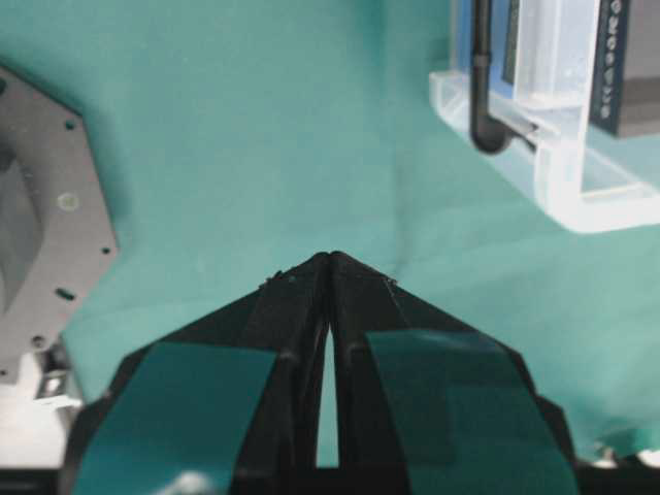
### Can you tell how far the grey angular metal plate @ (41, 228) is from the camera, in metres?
Somewhere near 0.396 metres.

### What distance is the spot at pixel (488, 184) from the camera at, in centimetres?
About 45.0 centimetres.

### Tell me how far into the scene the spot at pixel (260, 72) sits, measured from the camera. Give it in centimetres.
Around 38.5 centimetres.

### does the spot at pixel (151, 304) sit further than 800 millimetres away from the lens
no

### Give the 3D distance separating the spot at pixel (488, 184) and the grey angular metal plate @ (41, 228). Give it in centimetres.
Roughly 29.0 centimetres in a straight line.

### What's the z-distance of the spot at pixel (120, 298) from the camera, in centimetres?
Around 43.6 centimetres.

